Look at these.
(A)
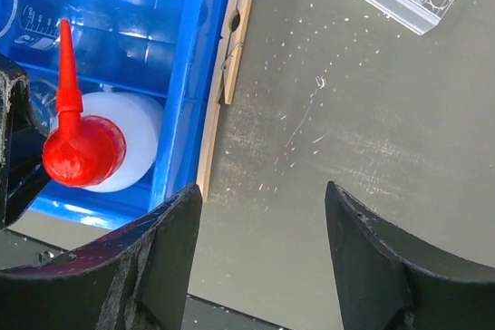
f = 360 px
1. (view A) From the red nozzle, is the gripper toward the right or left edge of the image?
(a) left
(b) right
b
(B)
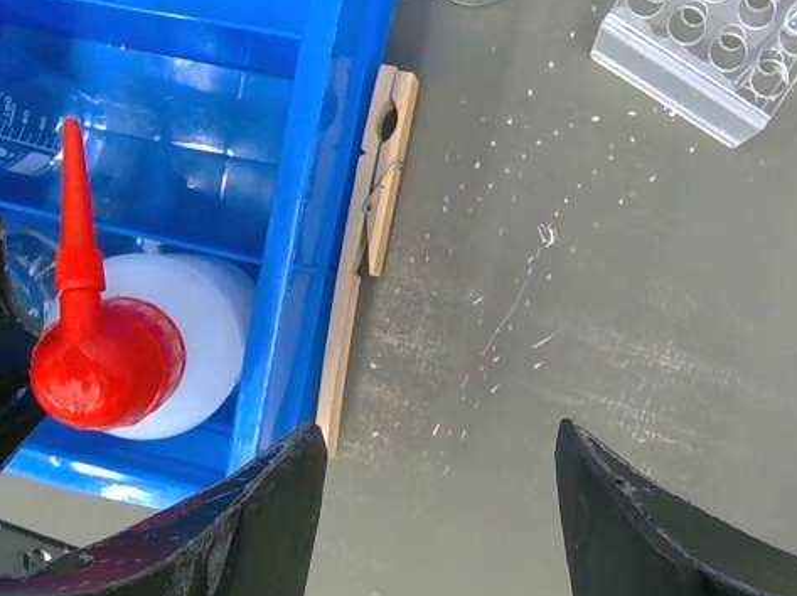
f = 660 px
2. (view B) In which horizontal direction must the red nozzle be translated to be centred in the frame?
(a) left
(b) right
b
